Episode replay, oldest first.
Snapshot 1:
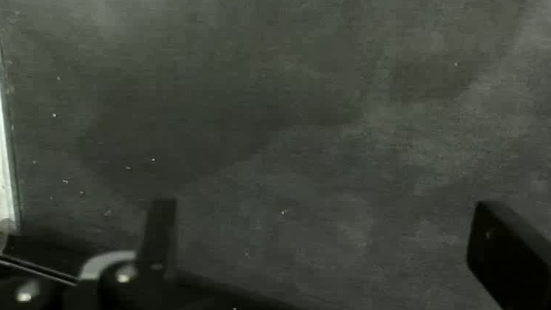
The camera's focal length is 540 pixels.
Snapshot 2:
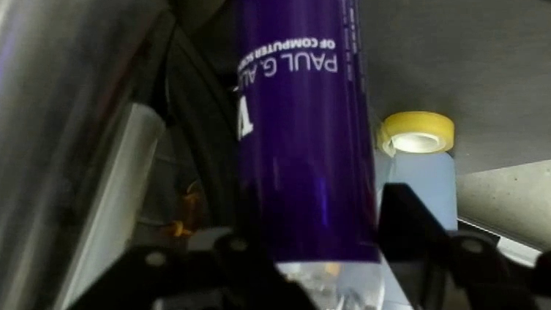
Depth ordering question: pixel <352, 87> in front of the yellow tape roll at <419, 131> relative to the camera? yes
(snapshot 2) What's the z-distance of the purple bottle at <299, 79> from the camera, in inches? approx. 6.5 in
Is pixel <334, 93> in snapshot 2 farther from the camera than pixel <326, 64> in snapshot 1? no
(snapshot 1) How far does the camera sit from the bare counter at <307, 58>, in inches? approx. 12.6 in
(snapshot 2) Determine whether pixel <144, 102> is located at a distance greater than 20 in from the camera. no
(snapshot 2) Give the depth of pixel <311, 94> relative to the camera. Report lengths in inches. approx. 6.4 in
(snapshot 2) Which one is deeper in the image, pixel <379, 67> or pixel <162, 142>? pixel <379, 67>
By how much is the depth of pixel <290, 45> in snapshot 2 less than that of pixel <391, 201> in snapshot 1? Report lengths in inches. 7.5 in
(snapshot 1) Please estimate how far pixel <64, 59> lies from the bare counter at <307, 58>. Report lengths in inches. approx. 6.2 in
